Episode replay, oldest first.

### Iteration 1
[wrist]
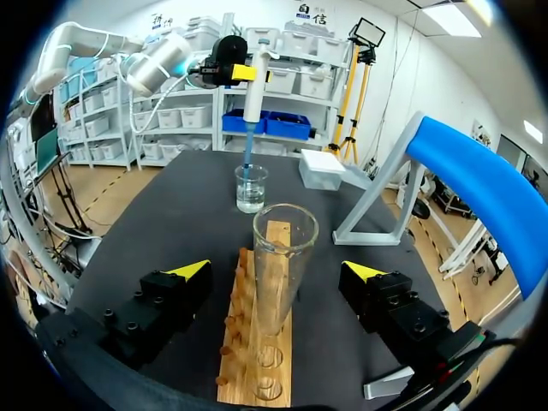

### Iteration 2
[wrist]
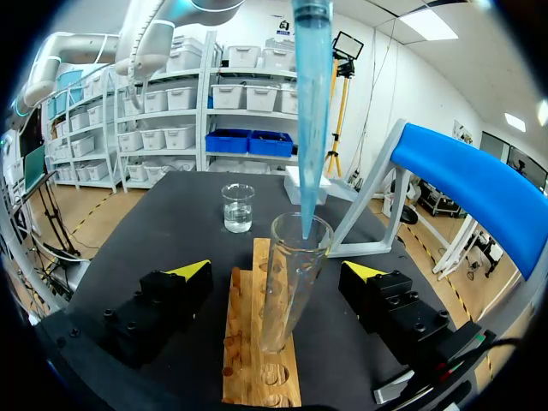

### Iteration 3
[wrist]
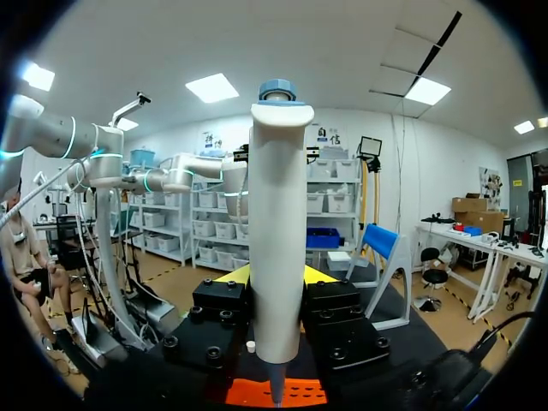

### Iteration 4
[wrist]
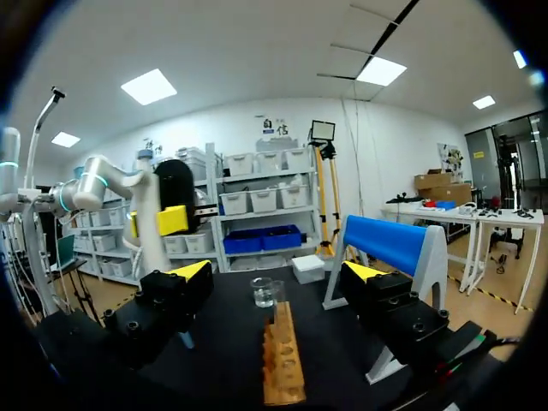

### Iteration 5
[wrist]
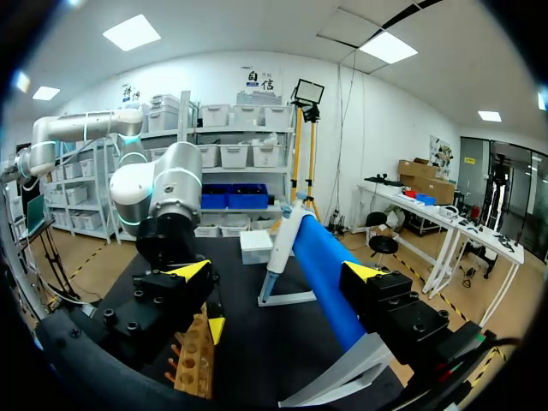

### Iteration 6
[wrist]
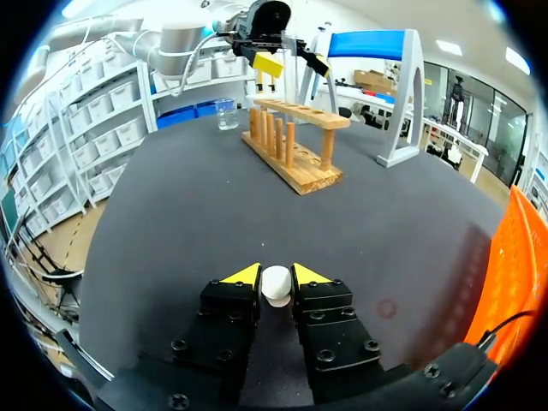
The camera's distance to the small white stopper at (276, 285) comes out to 90 millimetres.
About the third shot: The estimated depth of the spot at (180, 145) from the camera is 3157 millimetres.
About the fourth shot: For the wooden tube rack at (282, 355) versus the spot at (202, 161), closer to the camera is the wooden tube rack at (282, 355).
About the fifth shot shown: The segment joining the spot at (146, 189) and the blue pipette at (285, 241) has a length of 284 millimetres.
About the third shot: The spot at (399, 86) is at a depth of 1632 millimetres.
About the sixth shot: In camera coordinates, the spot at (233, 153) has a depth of 319 millimetres.
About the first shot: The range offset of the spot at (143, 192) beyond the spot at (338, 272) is 103 millimetres.
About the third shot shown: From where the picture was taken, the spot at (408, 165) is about 2385 millimetres away.
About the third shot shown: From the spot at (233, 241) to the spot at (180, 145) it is 2276 millimetres.
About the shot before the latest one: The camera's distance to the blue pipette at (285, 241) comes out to 287 millimetres.
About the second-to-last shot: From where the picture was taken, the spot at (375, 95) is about 2339 millimetres away.
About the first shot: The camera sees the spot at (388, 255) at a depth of 308 millimetres.
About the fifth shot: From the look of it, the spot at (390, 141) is 2590 millimetres from the camera.
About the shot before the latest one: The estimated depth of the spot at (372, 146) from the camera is 2554 millimetres.
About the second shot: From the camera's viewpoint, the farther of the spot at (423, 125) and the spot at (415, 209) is the spot at (423, 125).
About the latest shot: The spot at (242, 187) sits 230 millimetres from the camera.
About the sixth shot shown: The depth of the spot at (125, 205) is 207 millimetres.
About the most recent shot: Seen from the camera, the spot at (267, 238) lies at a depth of 164 millimetres.
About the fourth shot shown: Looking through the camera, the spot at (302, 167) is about 1978 millimetres away.
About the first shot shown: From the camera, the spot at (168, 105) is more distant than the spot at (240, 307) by 1663 millimetres.
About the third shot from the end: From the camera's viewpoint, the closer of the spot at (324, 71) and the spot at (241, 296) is the spot at (241, 296).
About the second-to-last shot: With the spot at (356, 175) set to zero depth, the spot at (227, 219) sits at -467 millimetres.
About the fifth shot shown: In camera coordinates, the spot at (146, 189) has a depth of 288 millimetres.
